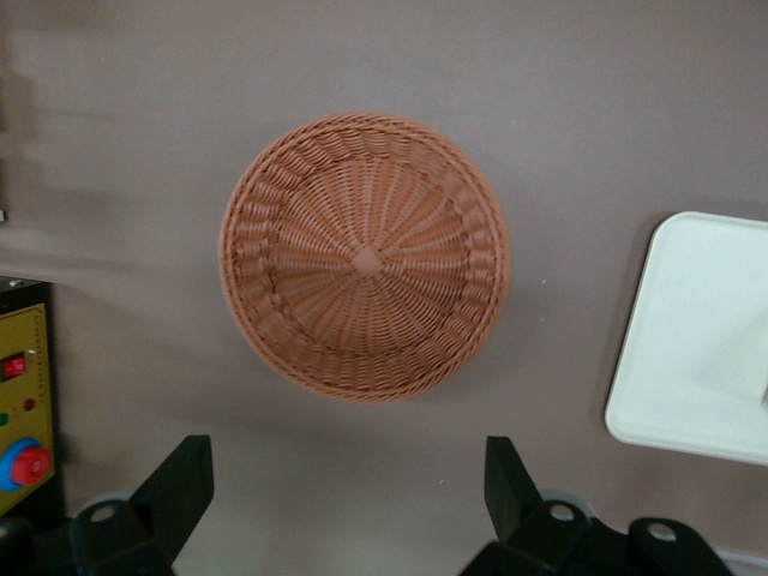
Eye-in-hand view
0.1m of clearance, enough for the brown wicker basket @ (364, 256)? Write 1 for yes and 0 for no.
0
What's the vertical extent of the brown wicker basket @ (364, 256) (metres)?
0.060m
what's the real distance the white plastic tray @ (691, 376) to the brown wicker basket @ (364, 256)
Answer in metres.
0.393m
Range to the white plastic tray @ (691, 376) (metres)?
0.523m
